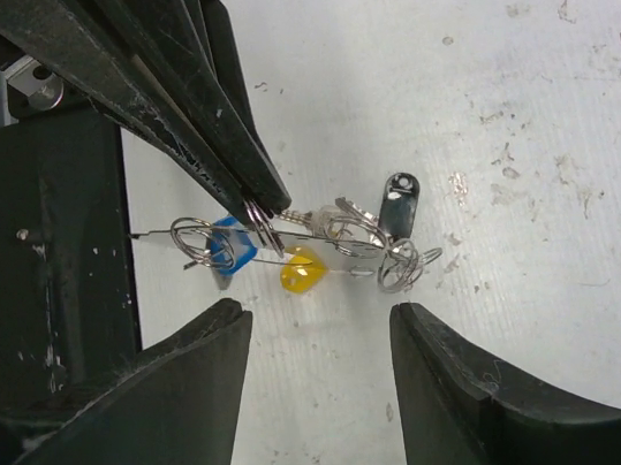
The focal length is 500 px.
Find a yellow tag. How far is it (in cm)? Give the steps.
Location: (304, 271)
Edge pixels: (290, 291), (314, 254)
Size in the image = sqrt((314 - 290)^2 + (291 - 254)^2) = 44 px
Physical size ≈ 2.8 cm
Depth = focal length * physical size / size in the image = 500 * 2.8 / 44 = 31.8 cm
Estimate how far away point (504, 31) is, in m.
0.33
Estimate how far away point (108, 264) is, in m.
0.35
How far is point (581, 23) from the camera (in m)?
0.32
